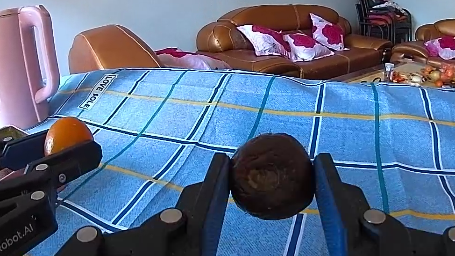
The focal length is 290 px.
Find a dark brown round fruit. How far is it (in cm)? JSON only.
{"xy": [272, 176], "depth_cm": 10.9}
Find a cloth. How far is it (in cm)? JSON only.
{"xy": [360, 120], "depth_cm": 35.8}
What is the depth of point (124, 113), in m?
0.411
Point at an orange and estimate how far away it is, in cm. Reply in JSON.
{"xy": [68, 134], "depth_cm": 14.2}
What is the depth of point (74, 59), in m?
1.420
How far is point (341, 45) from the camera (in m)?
3.069
